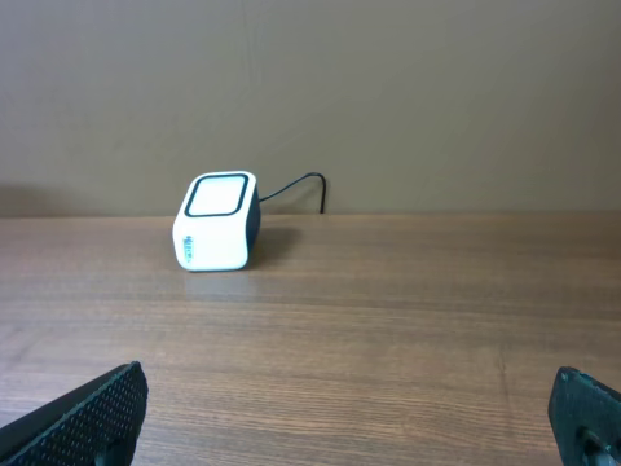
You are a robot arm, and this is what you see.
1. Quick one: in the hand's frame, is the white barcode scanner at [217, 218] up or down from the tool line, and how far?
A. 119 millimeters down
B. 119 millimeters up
A. 119 millimeters down
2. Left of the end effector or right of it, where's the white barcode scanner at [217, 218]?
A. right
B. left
B. left
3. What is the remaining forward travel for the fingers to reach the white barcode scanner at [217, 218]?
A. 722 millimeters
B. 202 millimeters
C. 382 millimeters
C. 382 millimeters
